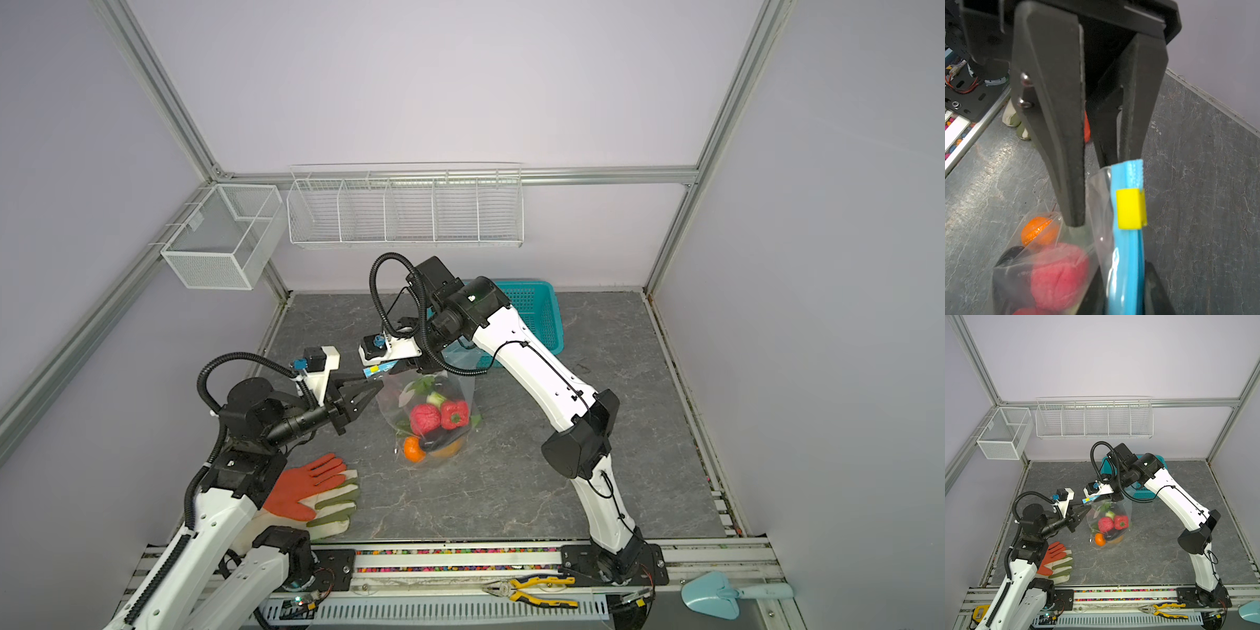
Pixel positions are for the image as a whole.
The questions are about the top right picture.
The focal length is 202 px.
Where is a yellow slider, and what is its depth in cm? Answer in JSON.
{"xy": [1131, 208], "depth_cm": 8.0}
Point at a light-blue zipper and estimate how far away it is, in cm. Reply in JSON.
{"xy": [1126, 266], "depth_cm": 7.6}
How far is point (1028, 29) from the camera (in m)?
0.071
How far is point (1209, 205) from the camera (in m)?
0.463
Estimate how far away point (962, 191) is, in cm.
32.2
